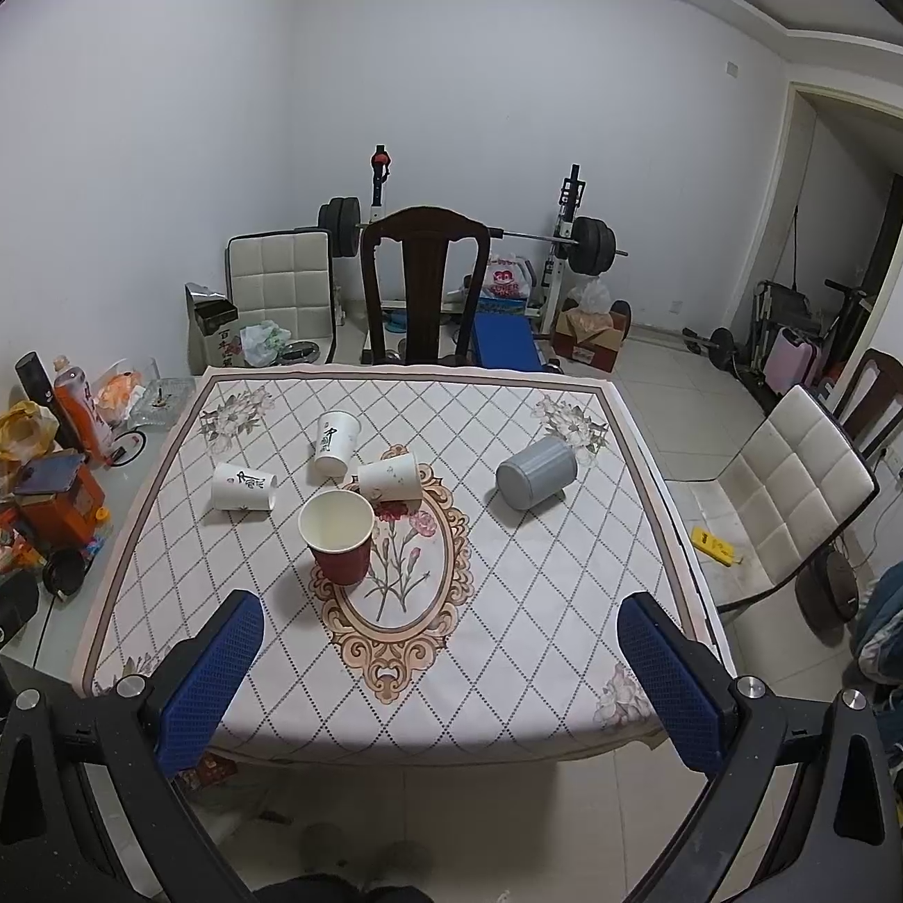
### Is the grey cup @ [537, 474]'s width under 3cm? If something is missing from the image, reply "unknown".
no

### Find any tabletop and give the pixel. If something is missing from the image, reply "unknown".
[512, 626]

### Any red cup in view?
yes

